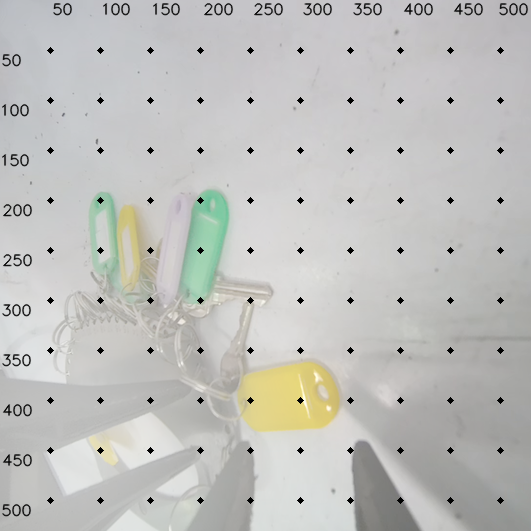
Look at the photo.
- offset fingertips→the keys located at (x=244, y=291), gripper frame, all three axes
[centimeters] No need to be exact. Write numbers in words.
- Left by two centimetres, up by two centimetres, forward by six centimetres
